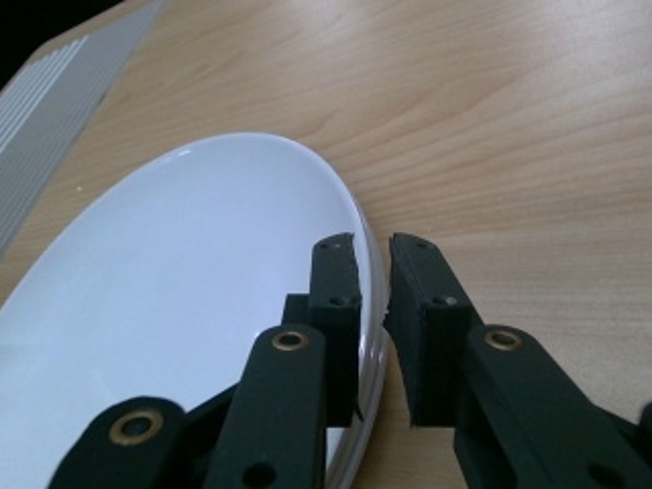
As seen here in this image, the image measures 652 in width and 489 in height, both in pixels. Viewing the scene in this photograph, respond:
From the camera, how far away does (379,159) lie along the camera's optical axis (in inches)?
7.82

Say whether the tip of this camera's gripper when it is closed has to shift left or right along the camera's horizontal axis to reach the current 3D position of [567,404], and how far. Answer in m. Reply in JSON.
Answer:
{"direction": "right", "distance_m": 0.019}

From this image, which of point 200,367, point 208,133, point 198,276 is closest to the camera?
point 200,367

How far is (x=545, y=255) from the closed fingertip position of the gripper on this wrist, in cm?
6.5

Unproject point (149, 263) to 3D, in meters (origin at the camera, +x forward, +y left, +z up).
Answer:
(0.210, 0.083, -0.009)

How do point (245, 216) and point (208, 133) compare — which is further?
point (208, 133)

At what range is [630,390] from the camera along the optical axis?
4.34 inches

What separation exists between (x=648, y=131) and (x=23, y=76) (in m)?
0.753

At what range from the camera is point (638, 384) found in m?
0.110

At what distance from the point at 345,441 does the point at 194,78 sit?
321mm

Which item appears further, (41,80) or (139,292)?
(41,80)

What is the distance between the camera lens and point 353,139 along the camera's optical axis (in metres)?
0.215

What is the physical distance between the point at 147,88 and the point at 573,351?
37.6 cm

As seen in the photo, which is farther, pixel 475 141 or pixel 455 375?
pixel 475 141

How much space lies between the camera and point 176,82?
1.171 feet

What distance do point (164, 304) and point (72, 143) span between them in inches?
10.84

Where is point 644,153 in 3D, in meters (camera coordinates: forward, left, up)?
(0.141, -0.104, 0.030)

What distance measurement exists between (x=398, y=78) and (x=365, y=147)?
0.150ft

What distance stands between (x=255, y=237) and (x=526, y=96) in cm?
12.4

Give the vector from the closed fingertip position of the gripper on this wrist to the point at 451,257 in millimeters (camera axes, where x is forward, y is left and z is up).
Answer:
(43, -33, 2)

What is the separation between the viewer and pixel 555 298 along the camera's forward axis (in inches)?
5.15

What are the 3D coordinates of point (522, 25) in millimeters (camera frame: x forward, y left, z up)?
(201, -91, 101)

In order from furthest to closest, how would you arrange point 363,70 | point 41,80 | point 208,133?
point 41,80 → point 208,133 → point 363,70

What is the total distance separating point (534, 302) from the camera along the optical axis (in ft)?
0.437

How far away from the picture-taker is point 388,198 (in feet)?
0.604

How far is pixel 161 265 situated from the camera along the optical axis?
0.674 ft

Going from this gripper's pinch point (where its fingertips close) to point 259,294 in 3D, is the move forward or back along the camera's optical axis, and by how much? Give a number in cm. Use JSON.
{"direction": "forward", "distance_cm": 5.8}
